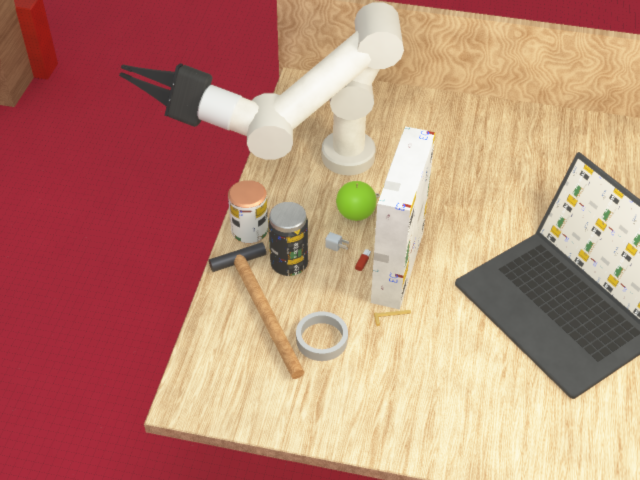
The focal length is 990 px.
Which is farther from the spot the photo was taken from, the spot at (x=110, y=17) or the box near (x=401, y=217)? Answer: The spot at (x=110, y=17).
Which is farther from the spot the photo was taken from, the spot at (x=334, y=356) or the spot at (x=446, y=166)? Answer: The spot at (x=446, y=166).
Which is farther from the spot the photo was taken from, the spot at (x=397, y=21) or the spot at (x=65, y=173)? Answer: The spot at (x=65, y=173).
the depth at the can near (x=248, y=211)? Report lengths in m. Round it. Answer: 1.9 metres.
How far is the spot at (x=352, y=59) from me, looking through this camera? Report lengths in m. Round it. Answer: 1.9 metres.
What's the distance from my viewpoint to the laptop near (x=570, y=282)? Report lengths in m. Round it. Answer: 1.9 metres.
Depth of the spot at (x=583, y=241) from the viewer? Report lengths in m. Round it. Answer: 1.9 metres.
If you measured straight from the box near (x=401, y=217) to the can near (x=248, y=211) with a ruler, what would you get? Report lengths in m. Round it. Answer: 0.4 metres.
